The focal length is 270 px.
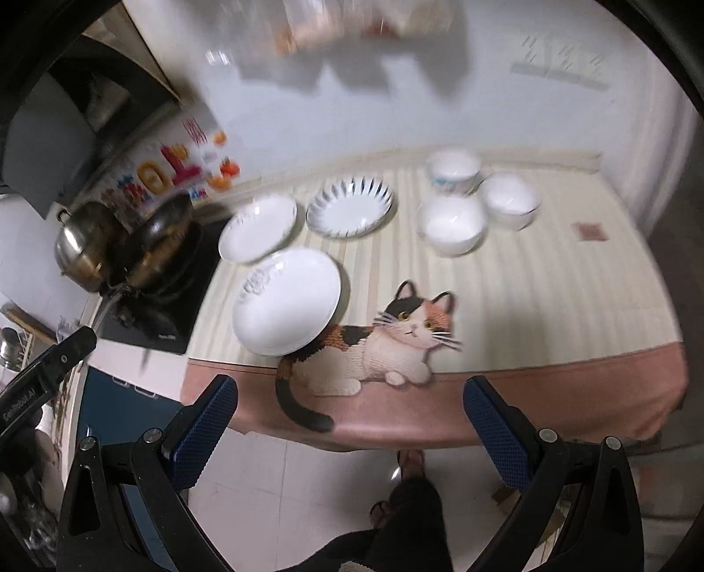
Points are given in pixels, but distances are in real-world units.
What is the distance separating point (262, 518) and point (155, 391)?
907 millimetres

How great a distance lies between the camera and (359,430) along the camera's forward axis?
327 mm

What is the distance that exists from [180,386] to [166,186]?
0.601m

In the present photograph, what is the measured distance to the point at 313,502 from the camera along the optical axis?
90.1cm

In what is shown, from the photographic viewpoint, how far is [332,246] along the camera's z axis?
503mm

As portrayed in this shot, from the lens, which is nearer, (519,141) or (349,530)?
(519,141)

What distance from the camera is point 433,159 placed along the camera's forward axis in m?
0.481

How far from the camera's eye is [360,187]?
55.9 centimetres

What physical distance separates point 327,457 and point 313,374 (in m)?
0.826

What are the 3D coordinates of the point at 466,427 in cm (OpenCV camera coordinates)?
(14.3, 16.1, 29.5)

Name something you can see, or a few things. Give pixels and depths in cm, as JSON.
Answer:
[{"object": "blue-petal plate", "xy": [350, 207], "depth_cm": 55.0}, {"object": "grey flower", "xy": [288, 302], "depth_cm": 46.2}, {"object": "striped counter mat", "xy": [550, 282], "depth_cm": 35.6}]

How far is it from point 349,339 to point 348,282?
0.101 meters

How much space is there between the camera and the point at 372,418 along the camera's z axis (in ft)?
1.088

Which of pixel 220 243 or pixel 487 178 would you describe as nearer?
pixel 487 178

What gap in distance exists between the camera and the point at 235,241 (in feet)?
1.959

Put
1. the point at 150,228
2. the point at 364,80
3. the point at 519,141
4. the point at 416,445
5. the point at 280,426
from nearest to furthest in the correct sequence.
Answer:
the point at 416,445 < the point at 280,426 < the point at 364,80 < the point at 519,141 < the point at 150,228

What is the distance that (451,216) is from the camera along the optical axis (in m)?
0.471

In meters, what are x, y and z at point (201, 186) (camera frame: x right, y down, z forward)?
(-0.436, -0.322, 0.653)
